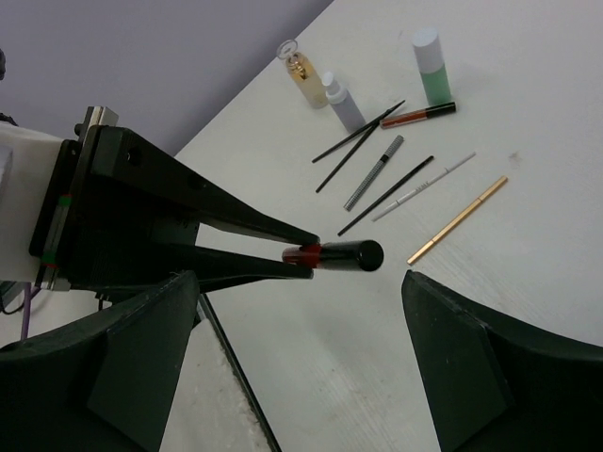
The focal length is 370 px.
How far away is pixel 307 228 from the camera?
1.761ft

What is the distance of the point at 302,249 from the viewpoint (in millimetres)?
213

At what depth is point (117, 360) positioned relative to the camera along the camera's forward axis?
8.4 cm

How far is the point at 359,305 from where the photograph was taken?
459mm

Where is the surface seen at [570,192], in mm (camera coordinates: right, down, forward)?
(295, -35, 397)

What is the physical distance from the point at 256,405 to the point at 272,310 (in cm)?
12.1

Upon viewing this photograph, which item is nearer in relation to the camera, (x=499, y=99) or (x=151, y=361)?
(x=151, y=361)

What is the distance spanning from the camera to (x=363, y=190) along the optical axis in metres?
0.52

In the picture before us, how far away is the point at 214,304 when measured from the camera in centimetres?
56.3

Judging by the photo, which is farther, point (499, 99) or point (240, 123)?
point (240, 123)

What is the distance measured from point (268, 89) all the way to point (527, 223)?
19.40 inches

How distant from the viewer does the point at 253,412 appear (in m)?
0.47

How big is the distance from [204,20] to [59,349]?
70.2cm

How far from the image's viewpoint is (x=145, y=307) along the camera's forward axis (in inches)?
3.95

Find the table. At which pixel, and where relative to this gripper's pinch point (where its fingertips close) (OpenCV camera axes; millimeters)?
(528, 141), offset (274, -120, 290)

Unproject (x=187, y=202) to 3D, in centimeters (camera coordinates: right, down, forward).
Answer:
(-5.2, -1.0, 17.3)

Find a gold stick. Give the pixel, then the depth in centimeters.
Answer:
(459, 219), 43.9 centimeters

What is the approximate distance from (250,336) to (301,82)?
38.3cm

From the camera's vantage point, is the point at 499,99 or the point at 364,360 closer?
the point at 364,360
